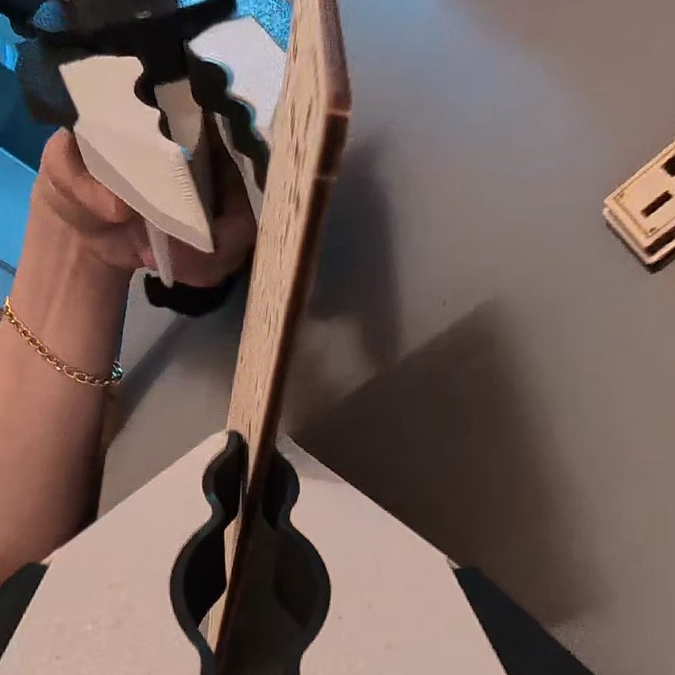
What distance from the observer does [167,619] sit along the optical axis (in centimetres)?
7.7

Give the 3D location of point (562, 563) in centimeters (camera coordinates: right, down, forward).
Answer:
(4.3, 4.5, 13.1)

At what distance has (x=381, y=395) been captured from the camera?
206mm

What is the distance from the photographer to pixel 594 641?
11.7 centimetres

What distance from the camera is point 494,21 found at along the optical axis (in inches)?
11.33

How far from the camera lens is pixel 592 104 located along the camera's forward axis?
21.3 centimetres

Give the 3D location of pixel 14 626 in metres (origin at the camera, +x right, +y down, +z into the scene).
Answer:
(-0.040, 0.035, 0.073)

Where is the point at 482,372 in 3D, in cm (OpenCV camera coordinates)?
(3.5, 1.2, 18.1)

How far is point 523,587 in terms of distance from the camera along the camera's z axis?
5.26 inches

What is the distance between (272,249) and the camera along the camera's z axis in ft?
0.435

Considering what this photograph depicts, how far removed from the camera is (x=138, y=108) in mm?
210

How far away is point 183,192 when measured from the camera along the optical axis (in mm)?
185
